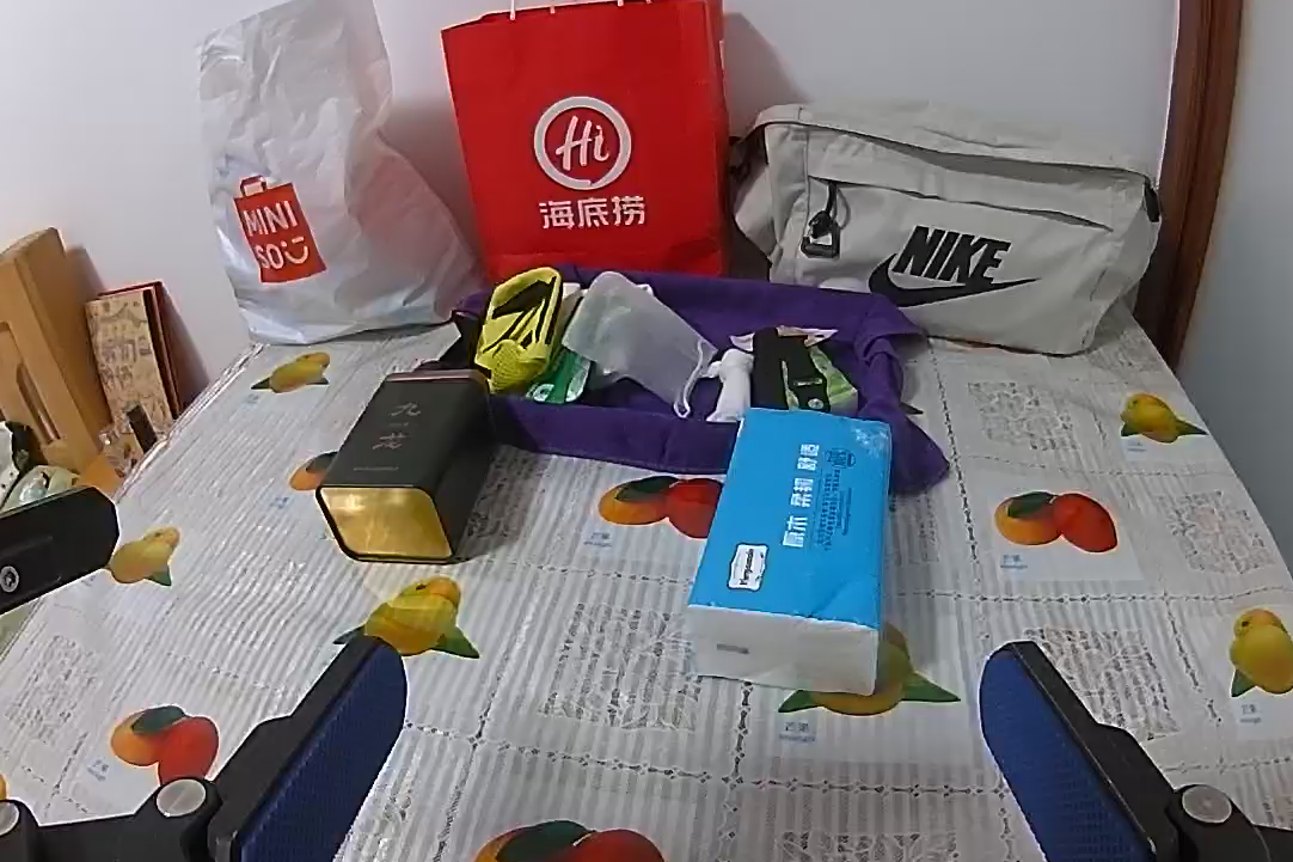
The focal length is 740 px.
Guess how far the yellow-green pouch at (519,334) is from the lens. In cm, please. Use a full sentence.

The camera is separated from the yellow-green pouch at (519,334) by 54.2 cm.

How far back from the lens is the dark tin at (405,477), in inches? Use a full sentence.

From the lens, the dark tin at (405,477) is about 15.5 in away.

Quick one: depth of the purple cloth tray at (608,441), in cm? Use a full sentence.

Measured from the camera, the purple cloth tray at (608,441) is 48.6 cm away.

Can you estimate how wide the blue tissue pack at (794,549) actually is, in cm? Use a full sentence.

The blue tissue pack at (794,549) is approximately 8.6 cm in width.

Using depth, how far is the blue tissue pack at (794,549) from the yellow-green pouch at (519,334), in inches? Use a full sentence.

The vector from the blue tissue pack at (794,549) to the yellow-green pouch at (519,334) has a length of 11.8 in.

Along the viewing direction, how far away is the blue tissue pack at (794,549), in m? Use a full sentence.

From where the picture was taken, the blue tissue pack at (794,549) is about 0.341 m away.

